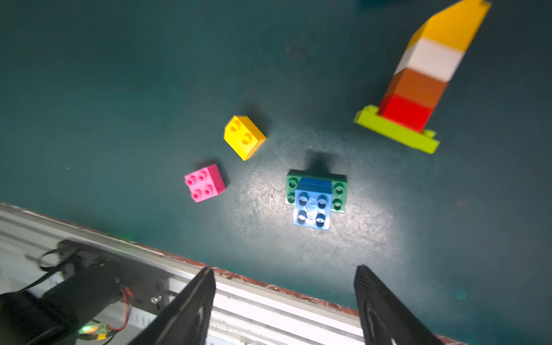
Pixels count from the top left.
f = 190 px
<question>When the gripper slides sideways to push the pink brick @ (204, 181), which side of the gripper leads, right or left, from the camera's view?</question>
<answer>left</answer>
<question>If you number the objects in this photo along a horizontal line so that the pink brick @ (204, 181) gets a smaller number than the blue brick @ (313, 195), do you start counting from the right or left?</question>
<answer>left</answer>
